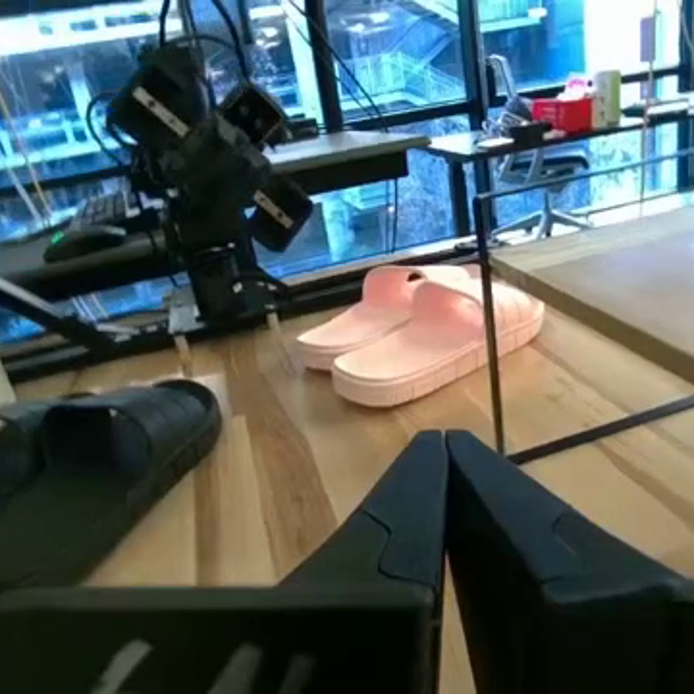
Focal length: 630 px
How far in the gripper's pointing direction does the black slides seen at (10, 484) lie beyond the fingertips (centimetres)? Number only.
27.1

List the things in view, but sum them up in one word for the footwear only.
Slides

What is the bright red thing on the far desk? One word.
Basket

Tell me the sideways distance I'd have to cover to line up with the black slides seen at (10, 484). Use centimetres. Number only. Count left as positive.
27.2

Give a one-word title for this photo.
Workspace

